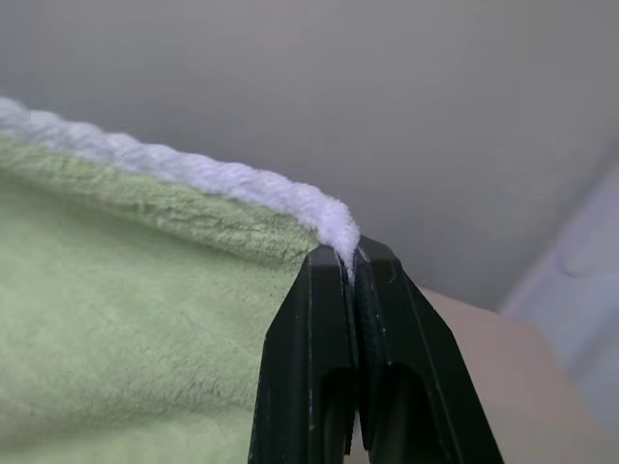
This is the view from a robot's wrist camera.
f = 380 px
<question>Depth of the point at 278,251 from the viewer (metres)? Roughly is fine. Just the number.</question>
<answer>0.10</answer>
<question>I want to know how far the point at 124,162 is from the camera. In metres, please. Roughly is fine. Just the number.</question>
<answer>0.10</answer>
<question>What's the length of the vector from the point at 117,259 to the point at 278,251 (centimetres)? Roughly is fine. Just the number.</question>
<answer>5</answer>
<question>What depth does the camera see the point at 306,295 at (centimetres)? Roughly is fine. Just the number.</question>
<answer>7</answer>
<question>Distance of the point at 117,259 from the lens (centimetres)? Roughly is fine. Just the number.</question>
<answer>12</answer>
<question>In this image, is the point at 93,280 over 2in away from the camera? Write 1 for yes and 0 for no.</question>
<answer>1</answer>
